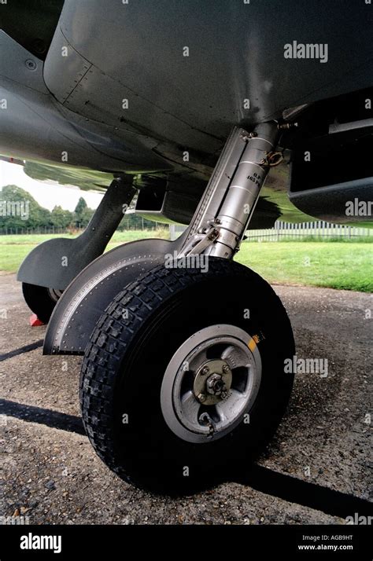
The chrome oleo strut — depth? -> around 1.49 m
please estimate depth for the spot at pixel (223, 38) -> around 1.20 m
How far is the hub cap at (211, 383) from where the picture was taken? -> around 1.34 m
